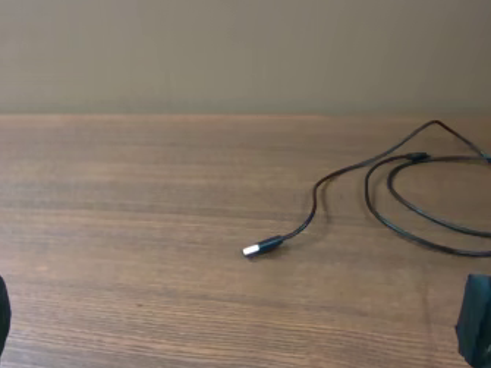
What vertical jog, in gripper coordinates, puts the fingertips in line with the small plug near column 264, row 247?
7.2 inches down

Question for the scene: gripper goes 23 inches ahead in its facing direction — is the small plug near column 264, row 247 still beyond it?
no

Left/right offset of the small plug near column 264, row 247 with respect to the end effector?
0.7 inches to the right

